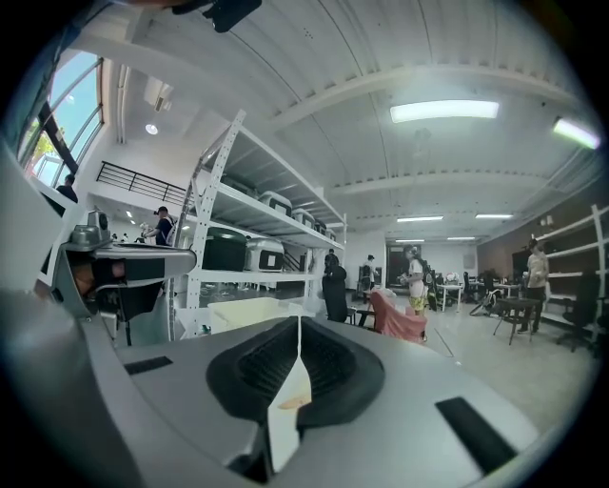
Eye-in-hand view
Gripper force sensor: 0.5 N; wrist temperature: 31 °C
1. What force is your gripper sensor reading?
0.5 N
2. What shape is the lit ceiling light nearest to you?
It is a long rectangle.
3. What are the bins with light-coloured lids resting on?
They are resting on the white metal shelving unit.
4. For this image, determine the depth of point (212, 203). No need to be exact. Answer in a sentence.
Looking through the camera, point (212, 203) is about 58 centimetres away.
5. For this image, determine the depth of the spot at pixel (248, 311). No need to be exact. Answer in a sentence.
Measured from the camera, the spot at pixel (248, 311) is 66 centimetres away.
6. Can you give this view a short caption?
Fisheye view of a busy indoor workspace
